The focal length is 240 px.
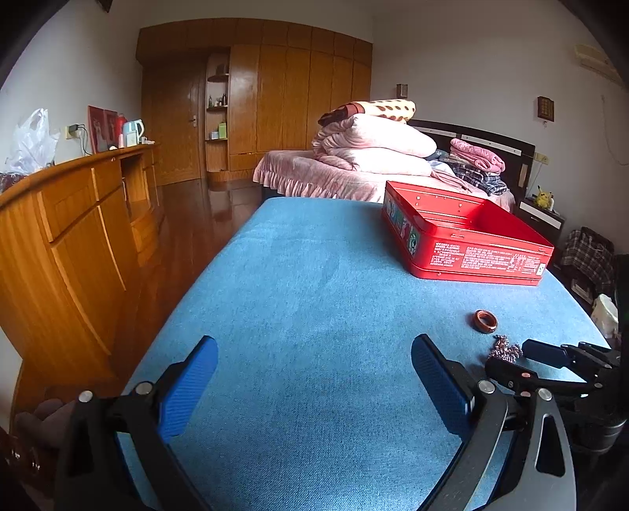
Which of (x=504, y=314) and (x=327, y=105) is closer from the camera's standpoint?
(x=504, y=314)

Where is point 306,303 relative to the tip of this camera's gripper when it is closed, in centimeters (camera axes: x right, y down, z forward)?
(-0.8, -0.2, 9.2)

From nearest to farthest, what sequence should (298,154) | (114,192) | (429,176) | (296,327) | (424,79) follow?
(296,327)
(114,192)
(429,176)
(298,154)
(424,79)

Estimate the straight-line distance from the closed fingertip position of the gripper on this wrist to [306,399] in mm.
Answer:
51

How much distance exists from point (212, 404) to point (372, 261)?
23.5cm

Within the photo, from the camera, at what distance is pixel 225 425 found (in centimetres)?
11.7

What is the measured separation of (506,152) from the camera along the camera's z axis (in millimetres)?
1713

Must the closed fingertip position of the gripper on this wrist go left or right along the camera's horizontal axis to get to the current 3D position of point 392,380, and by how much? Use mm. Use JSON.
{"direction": "right", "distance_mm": 55}

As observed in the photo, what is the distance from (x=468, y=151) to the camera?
4.793 feet

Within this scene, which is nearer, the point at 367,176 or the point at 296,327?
the point at 296,327

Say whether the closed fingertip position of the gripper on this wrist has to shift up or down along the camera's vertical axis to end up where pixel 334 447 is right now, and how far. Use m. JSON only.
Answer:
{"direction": "down", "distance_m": 0.068}

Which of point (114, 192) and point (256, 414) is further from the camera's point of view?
point (114, 192)

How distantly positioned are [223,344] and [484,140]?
2988 millimetres

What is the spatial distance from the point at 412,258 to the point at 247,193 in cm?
266.9

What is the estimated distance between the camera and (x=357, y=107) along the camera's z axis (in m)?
1.02

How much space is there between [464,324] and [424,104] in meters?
3.48

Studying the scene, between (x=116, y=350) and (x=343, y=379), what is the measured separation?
0.90m

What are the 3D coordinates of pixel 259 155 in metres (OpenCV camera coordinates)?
(-0.782, -1.594, 3.103)

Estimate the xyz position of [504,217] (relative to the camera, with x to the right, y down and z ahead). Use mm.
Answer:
(372, -100, 358)

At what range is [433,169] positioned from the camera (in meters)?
1.42

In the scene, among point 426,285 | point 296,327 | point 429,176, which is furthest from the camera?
point 429,176

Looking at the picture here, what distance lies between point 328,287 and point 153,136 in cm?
397.9

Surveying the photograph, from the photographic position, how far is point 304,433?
0.386 feet

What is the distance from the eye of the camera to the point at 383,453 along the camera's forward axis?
0.11 metres

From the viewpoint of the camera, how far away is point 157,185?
183.7cm

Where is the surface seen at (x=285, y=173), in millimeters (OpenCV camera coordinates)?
(-214, -711, 1715)

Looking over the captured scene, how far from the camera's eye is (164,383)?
65mm
